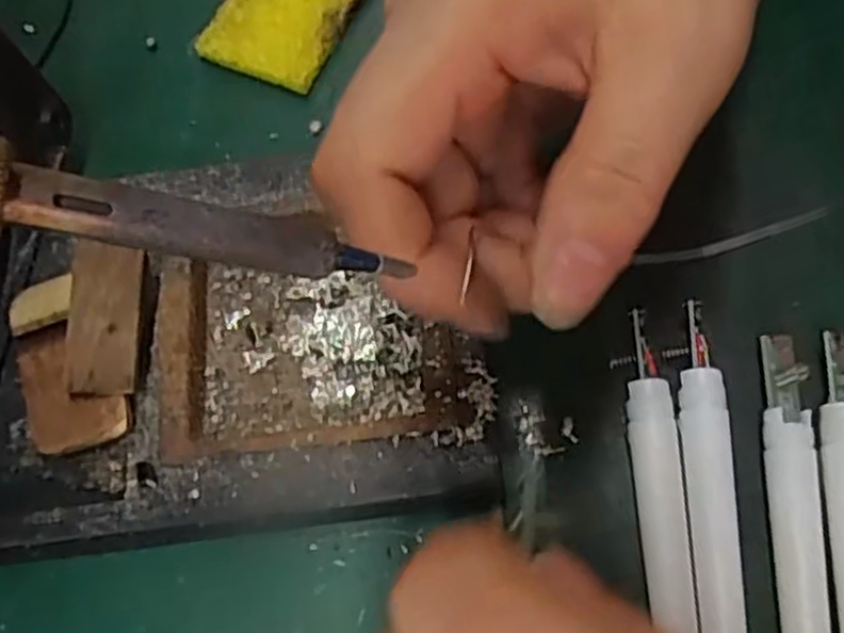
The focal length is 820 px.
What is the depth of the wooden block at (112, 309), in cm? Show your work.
Edges: (111, 245), (102, 397)
Real size ≈ 3.8 cm
Apparent size = √((111 − 102)² + (397 − 245)²) = 152 px
Depth = focal length × real size / apparent size = 820 × 3.8 / 152 = 20.5 cm
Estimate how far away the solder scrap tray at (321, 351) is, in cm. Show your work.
Edges: (156, 387), (483, 368)
Real size ≈ 8.7 cm
Apparent size = √((483 − 156)² + (387 − 368)²) = 328 px
Depth = focal length × real size / apparent size = 820 × 8.7 / 328 = 21.7 cm
